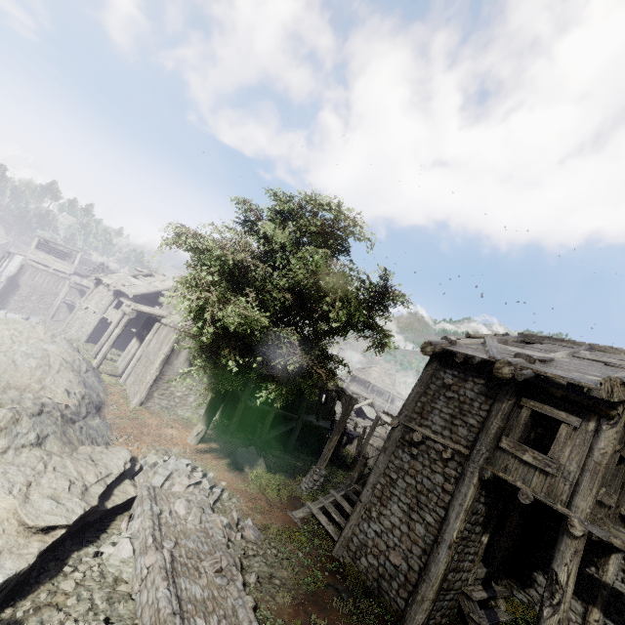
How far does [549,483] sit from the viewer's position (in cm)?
757

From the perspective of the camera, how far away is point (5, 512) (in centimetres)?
635

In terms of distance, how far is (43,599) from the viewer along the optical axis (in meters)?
5.78

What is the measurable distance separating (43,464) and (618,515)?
603 inches

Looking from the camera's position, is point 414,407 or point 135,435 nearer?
point 414,407

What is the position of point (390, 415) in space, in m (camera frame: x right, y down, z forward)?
(2.78, 3.69, 11.18)

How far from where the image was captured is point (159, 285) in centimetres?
3262

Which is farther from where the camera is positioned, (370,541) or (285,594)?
(370,541)

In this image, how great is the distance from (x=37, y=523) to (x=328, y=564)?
24.7 ft

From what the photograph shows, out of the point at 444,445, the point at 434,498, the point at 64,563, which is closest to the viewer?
the point at 64,563

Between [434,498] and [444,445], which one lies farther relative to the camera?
[444,445]

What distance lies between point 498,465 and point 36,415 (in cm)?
1368

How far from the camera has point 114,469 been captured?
9.55 m

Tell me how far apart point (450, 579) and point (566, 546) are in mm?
3011

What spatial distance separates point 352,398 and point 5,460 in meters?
11.8

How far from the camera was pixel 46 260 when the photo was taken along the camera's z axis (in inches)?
1556

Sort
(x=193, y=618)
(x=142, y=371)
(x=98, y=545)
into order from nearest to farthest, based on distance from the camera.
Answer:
(x=193, y=618) < (x=98, y=545) < (x=142, y=371)

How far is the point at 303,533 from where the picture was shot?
34.9 feet

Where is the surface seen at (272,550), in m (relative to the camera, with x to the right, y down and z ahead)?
(-1.17, 7.04, 9.26)

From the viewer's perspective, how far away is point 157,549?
6930 millimetres

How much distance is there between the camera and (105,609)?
19.7 feet

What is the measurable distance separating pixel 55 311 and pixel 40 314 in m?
3.48

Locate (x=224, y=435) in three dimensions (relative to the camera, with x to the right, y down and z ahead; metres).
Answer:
(-5.08, 7.05, 17.97)
